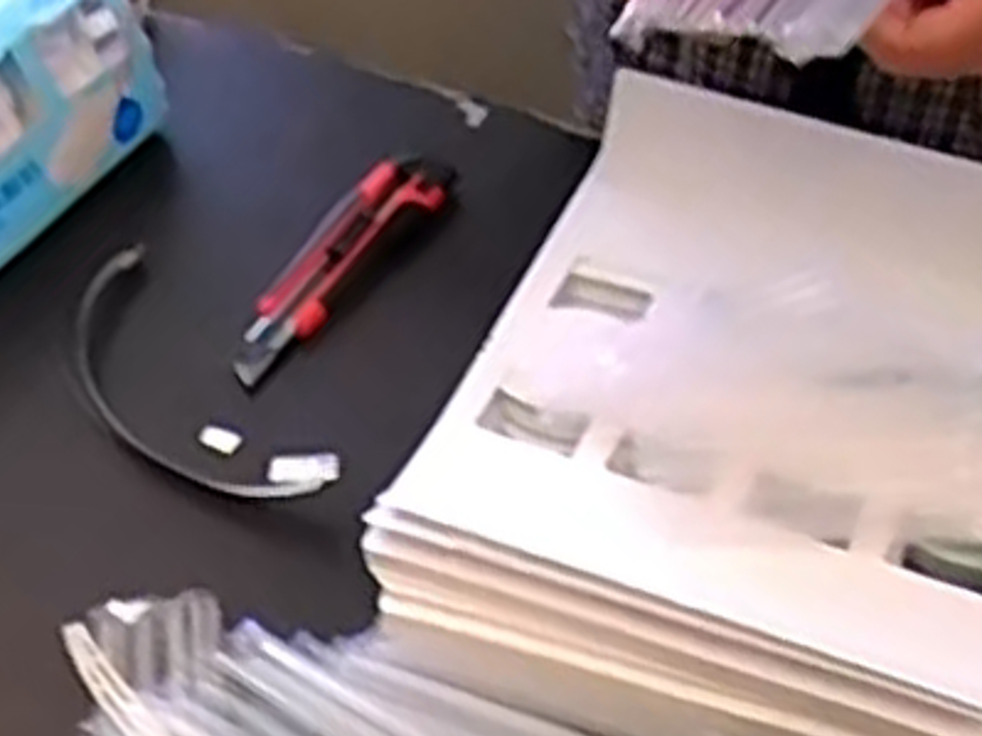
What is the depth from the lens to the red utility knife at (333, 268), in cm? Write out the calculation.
Edge pixels: (232, 368), (445, 163)
Physical size across the view ~ 15.5 cm
Size in pixels = sqrt((445 - 232)**2 + (368 - 163)**2) = 296 px
Focal length ~ 1530 px
Distance = focal length * physical size / size in pixels = 1530 * 15.5 / 296 = 80.1 cm
